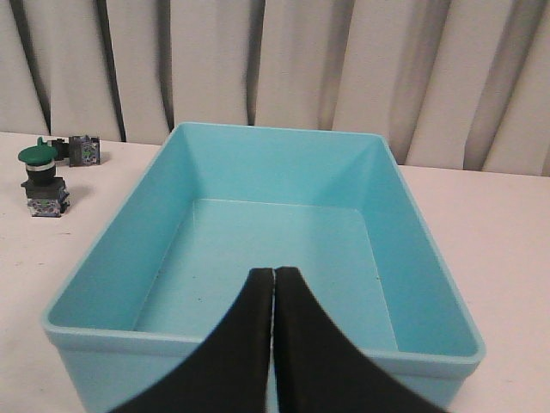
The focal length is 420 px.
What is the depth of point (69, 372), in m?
0.24
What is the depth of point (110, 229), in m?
0.30
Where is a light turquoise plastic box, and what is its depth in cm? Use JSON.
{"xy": [232, 200], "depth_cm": 52.8}
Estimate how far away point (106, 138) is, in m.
0.69
